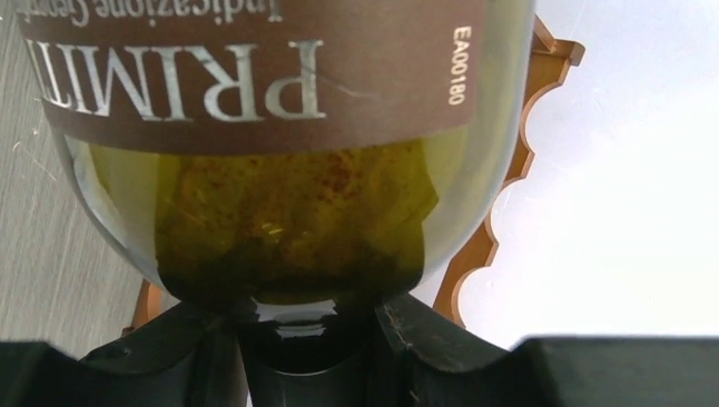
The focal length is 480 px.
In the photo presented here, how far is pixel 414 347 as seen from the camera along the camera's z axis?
0.078 m

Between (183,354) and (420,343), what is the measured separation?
3.8cm

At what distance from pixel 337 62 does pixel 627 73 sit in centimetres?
52.5

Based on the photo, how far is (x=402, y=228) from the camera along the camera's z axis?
0.087 meters

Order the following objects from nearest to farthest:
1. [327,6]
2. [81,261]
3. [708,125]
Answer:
[327,6] < [81,261] < [708,125]

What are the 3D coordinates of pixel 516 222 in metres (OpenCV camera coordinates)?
(0.173, 0.022, 0.551)

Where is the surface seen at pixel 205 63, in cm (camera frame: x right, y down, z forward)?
(-2.2, -2.0, 6.6)

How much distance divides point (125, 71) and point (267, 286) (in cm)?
4.3

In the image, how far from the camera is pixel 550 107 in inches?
21.35

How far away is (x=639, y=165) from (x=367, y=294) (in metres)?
0.486

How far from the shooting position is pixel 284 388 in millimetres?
104

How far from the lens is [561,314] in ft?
1.705

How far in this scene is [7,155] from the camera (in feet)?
1.160

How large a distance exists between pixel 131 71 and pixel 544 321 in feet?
1.751

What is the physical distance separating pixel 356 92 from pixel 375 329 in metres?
0.049

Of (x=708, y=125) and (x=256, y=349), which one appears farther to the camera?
(x=708, y=125)

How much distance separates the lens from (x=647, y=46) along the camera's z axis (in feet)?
1.636

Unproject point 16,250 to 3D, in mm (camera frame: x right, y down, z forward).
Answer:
(-293, 41, 382)

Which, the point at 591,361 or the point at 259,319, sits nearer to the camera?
the point at 591,361

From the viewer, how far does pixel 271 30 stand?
6.5cm

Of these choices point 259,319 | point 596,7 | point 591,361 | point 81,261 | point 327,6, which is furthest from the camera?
point 596,7

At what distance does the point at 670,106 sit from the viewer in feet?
1.589

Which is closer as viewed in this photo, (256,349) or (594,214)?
(256,349)
